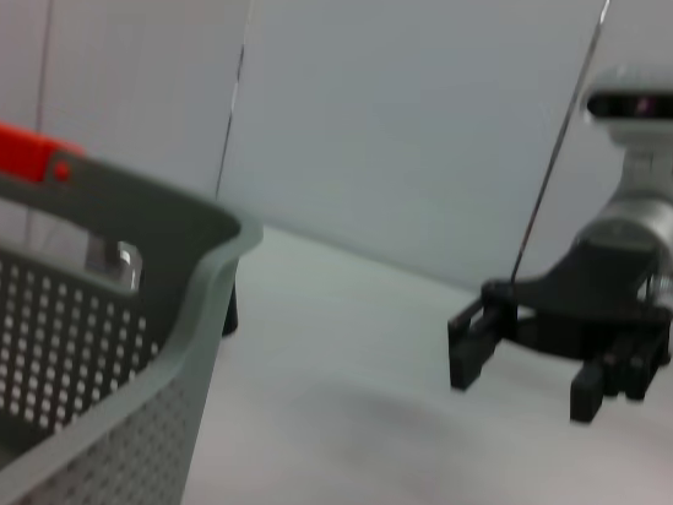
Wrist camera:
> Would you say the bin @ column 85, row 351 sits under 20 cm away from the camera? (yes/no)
No.
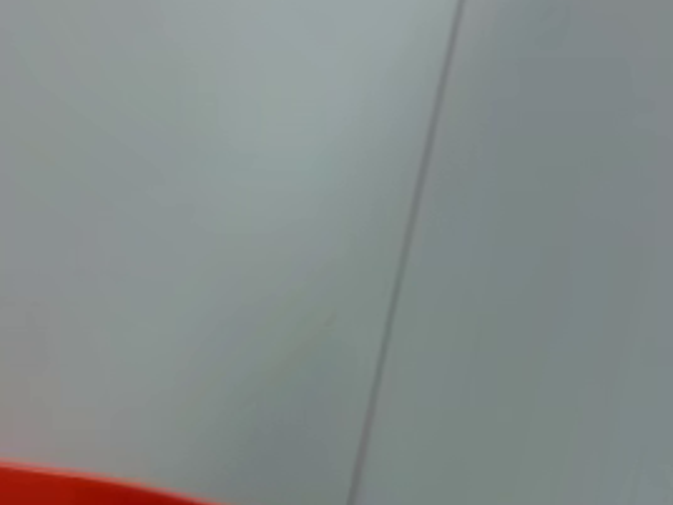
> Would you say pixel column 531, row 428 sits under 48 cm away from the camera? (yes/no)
No.
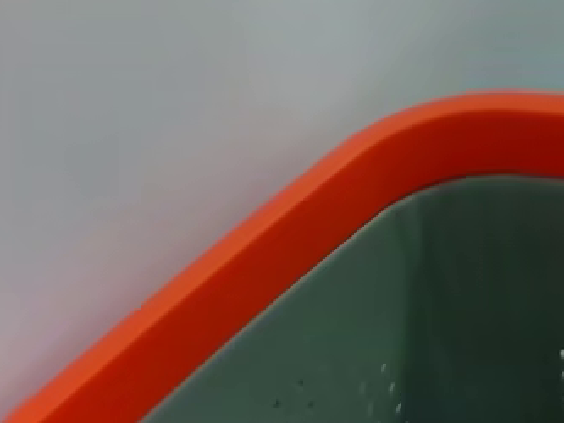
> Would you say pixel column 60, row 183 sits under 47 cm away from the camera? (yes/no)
Yes.
